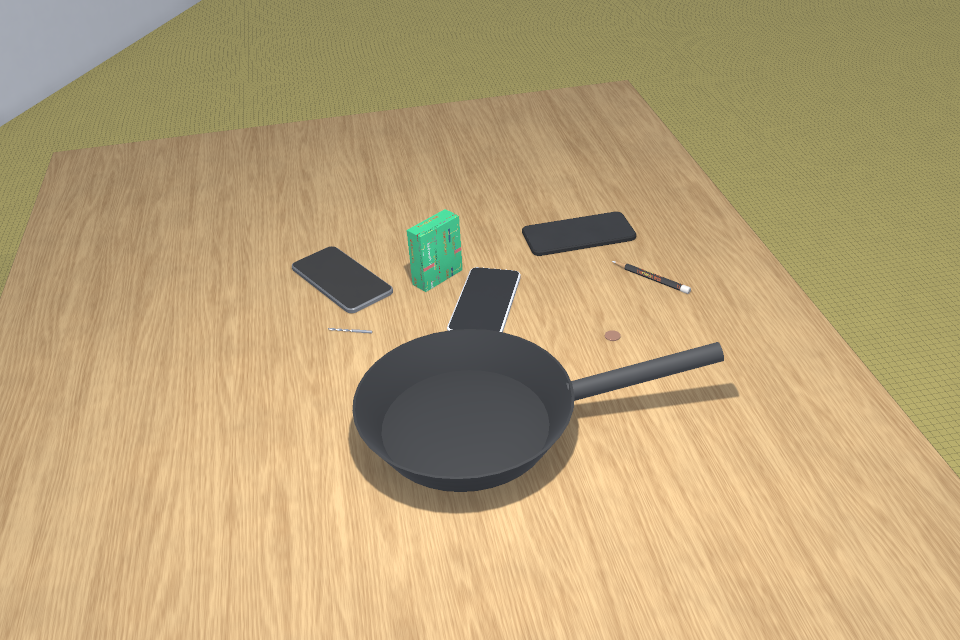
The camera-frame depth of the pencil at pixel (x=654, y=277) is 1240 mm.
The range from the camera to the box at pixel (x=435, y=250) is 1228 mm.
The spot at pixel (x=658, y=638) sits 817 mm from the camera.
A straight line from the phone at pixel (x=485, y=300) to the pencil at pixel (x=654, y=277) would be 228 mm long.
